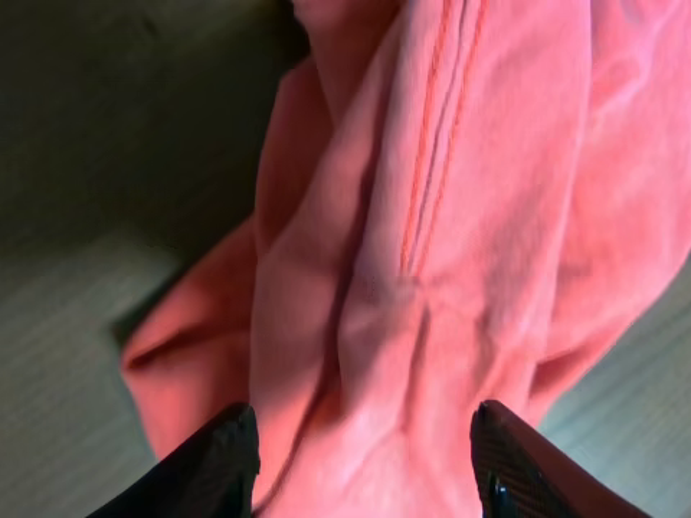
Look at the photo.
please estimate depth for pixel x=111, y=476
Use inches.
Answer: 6.2
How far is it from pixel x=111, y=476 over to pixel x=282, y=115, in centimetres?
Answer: 13.2
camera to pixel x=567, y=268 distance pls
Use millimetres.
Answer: 158
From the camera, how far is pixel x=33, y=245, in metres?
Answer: 0.141
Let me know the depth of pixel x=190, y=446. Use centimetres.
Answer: 7.3
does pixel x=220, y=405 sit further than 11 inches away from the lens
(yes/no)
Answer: No
